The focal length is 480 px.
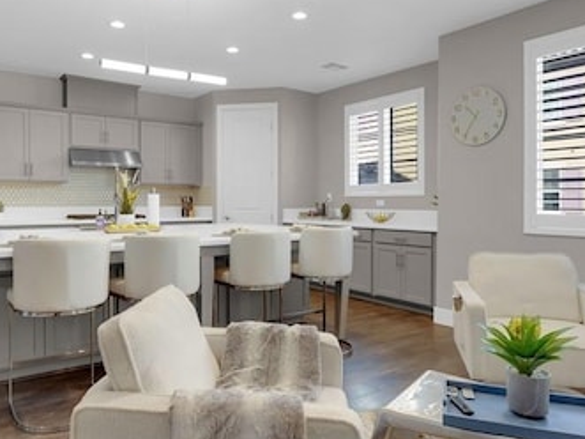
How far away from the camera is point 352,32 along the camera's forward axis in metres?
4.50

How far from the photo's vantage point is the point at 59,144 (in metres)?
5.64

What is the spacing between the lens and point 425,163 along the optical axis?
18.5 ft

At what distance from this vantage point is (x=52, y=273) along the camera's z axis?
2.37m

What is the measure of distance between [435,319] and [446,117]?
6.25 ft

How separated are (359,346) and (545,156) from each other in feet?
6.92

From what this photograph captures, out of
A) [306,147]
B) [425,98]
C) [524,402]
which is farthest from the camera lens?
[306,147]

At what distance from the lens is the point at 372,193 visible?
20.6ft

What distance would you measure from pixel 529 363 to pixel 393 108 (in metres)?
4.68

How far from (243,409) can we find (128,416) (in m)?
0.31

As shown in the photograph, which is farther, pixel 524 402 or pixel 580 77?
pixel 580 77

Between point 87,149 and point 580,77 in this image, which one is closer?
point 580,77

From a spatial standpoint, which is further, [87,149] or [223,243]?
[87,149]

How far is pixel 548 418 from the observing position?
68.8 inches

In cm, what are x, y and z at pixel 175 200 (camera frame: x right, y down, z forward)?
(-175, -28, 689)

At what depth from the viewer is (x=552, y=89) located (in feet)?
12.8

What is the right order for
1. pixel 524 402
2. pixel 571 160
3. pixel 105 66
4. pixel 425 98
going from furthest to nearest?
pixel 425 98, pixel 571 160, pixel 105 66, pixel 524 402

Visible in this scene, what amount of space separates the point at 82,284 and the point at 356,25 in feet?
10.7

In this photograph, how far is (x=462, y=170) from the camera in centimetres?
446

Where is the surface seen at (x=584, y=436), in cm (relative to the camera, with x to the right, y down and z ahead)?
(92, 68, 161)

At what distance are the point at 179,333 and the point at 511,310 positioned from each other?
7.39 feet

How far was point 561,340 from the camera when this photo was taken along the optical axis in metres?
1.76

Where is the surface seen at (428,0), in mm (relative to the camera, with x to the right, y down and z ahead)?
(1045, -1714, 3781)
